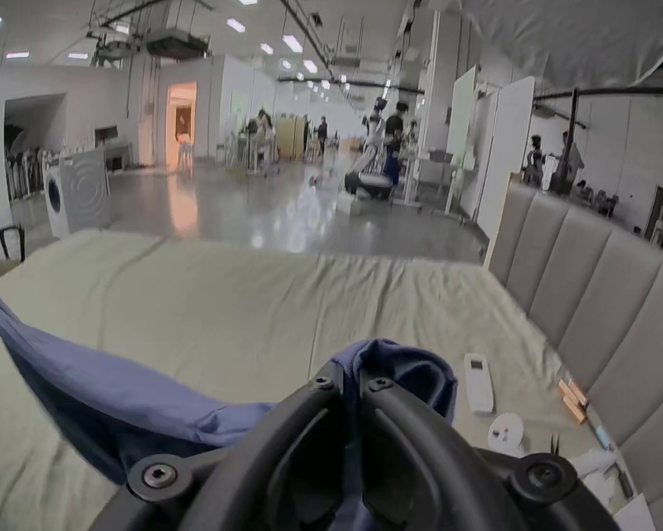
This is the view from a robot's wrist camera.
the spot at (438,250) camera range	2.4 m
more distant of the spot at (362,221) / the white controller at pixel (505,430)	The spot at (362,221)
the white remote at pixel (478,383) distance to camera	0.5 m
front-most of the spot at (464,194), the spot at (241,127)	The spot at (464,194)
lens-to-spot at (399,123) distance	3.4 m
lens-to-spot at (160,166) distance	6.0 m
